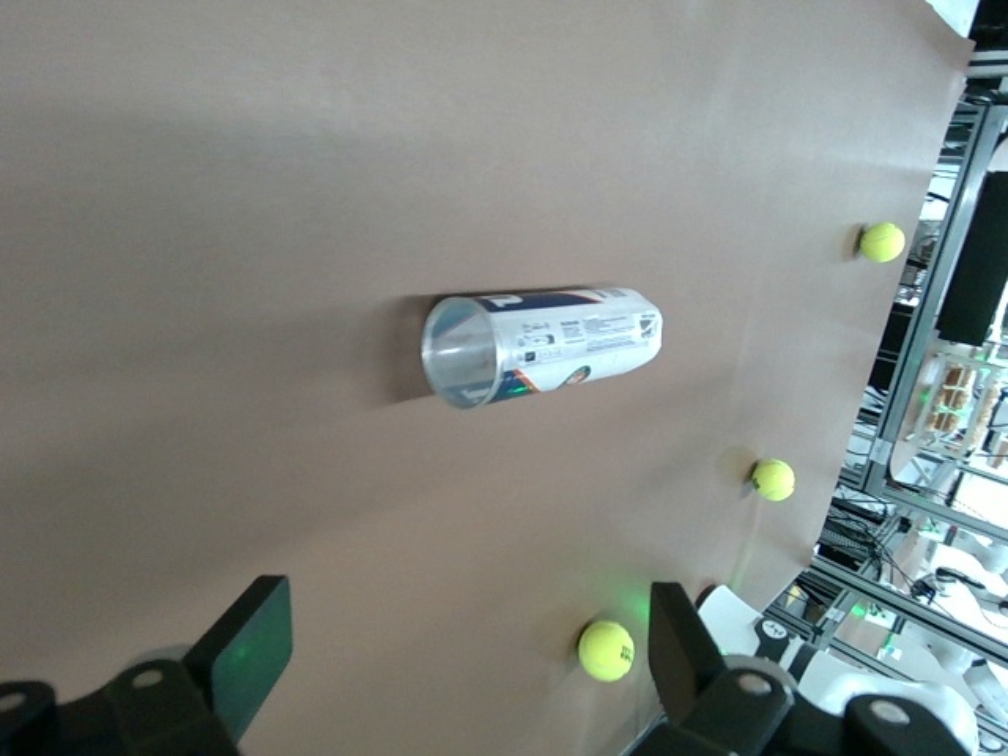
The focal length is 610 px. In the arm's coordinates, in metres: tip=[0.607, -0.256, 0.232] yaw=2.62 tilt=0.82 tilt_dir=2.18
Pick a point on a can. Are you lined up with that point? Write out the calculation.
Can: at (495, 347)
Going straight down, the gripper lands at: (177, 382)
Error right in the picture ≈ 0.176 m
Error up in the picture ≈ -0.013 m (measured in the arm's xy plane; from this camera angle, the point appears above the landing spot)
Picture right, in the arm's axes = (cos(yaw), sin(yaw)) = (cos(2.62), sin(2.62)) = (-0.867, 0.498)
Picture up, in the arm's axes = (-sin(yaw), cos(yaw)) = (-0.498, -0.867)
Move = error right × picture right + error up × picture up = 0.176 × (-0.867, 0.498) + (-0.013) × (-0.498, -0.867) = (-0.146, 0.099) m
New position = tip + move = (0.607, -0.256) + (-0.146, 0.099) = (0.461, -0.157) m
Distance to move = √((-0.146)² + 0.099²) = 0.176 m
Lined up (within 0.02 m)? 0.176 ≥ 0.02, so no
